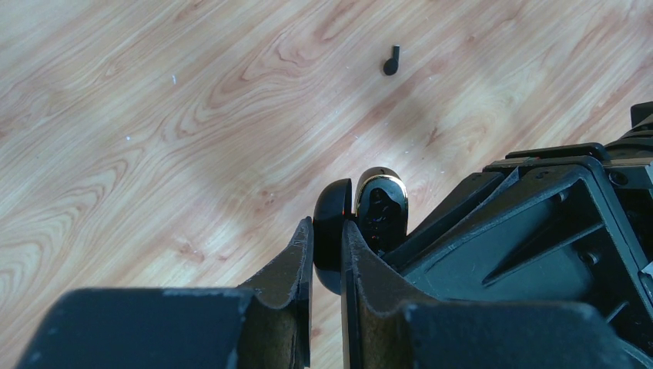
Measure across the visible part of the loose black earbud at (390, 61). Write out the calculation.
Real size ~ 3.2 cm
Edges: (389, 76), (393, 45)
Size in the image = sqrt((393 - 389)**2 + (76 - 45)**2) = 31 px
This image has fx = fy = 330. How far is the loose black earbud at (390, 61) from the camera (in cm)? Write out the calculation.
Depth = focal length * real size / size in the image = 330 * 3.2 / 31 = 34.1 cm
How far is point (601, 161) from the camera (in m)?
0.13
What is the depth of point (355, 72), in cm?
33.1
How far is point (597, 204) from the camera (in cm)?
11.9
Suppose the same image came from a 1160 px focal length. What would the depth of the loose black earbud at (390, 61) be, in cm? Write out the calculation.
Depth = focal length * real size / size in the image = 1160 * 3.2 / 31 = 119.7 cm
